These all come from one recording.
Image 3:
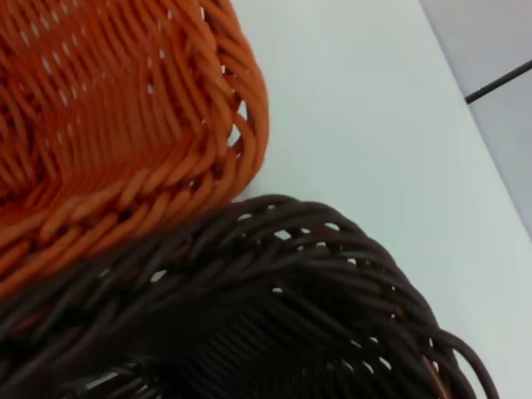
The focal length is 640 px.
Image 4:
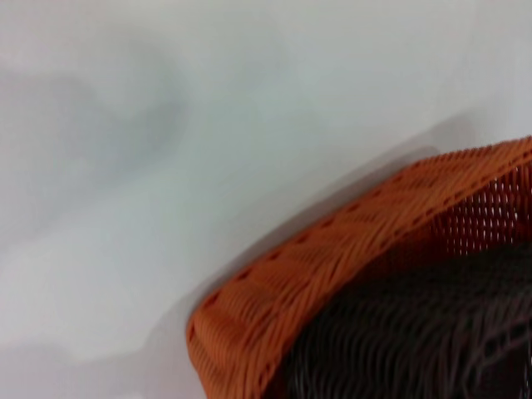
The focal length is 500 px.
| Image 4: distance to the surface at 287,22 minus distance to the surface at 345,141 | -6 centimetres. |
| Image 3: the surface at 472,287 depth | 31 centimetres. |
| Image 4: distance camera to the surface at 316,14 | 30 centimetres. |
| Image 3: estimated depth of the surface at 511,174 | 33 centimetres. |
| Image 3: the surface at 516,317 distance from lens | 32 centimetres. |
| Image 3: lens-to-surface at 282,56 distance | 29 centimetres. |
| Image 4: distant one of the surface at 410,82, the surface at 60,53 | The surface at 410,82. |
